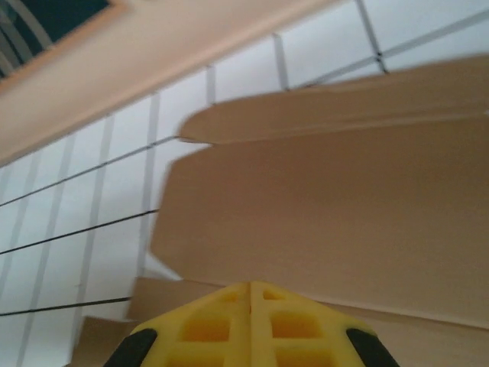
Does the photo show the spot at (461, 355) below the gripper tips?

Yes.

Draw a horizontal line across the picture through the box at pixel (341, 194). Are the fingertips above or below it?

Below.

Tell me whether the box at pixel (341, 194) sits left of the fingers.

No.

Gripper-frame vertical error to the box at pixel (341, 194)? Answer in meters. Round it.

0.05 metres down.

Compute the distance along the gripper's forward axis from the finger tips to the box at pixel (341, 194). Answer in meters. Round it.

Roughly 0.17 metres.

